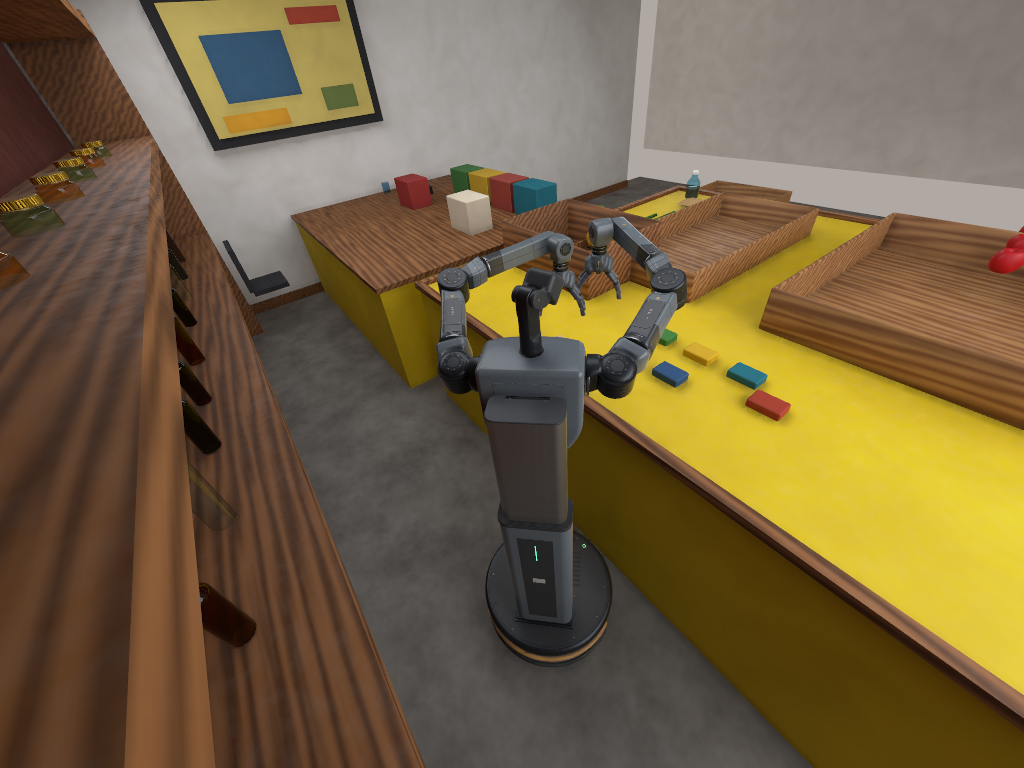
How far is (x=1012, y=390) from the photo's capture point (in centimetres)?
137.0

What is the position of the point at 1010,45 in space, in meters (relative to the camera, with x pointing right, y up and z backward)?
(6.555, 4.451, -5.280)

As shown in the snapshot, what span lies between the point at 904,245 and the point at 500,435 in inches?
115.86

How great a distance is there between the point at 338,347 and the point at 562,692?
11.741ft

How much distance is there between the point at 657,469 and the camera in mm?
1486

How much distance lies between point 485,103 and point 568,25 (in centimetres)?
165.4

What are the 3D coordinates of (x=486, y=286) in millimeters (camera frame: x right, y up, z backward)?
(-169, 646, -2662)

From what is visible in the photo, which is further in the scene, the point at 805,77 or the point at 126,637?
the point at 805,77

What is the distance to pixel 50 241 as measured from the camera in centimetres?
97.3

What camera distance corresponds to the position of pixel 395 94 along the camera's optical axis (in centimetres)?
473.2

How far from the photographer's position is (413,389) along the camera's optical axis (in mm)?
3502

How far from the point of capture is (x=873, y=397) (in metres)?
1.58

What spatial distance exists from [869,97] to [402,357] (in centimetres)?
867.1

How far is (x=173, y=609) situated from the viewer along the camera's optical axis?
11.57 inches

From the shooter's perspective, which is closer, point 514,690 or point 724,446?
point 724,446

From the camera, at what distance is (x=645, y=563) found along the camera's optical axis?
1.88m

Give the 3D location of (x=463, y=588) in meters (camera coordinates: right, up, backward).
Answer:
(-0.259, -1.093, -2.147)

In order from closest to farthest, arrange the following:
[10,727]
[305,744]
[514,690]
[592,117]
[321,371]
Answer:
[10,727]
[305,744]
[514,690]
[321,371]
[592,117]

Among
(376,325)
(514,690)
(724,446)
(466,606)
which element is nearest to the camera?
(724,446)

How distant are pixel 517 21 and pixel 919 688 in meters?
6.87

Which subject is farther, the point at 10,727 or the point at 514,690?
the point at 514,690

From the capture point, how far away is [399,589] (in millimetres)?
2175

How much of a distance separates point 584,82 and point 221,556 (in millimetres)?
7347
